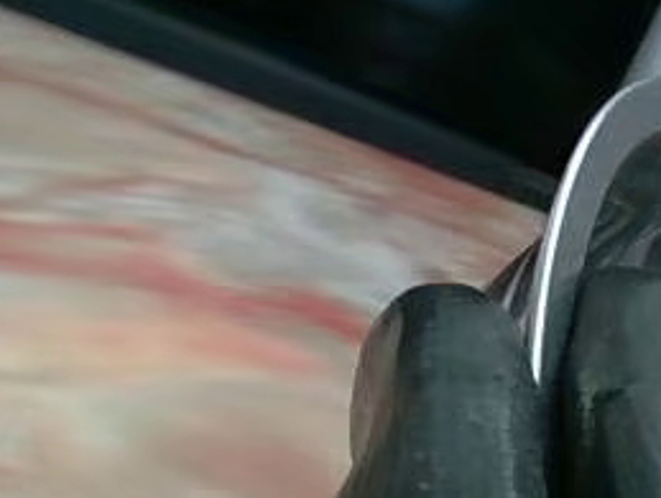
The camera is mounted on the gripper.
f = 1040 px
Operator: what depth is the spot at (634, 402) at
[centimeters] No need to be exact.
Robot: approximately 7 centimeters
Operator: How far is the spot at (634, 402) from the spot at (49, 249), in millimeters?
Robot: approximately 449 millimeters
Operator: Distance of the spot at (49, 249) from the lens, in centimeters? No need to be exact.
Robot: approximately 49 centimeters
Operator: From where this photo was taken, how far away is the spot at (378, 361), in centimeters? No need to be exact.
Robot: approximately 9 centimeters
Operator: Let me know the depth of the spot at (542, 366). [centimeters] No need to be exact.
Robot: approximately 9 centimeters
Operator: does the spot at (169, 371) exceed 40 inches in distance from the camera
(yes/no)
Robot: no
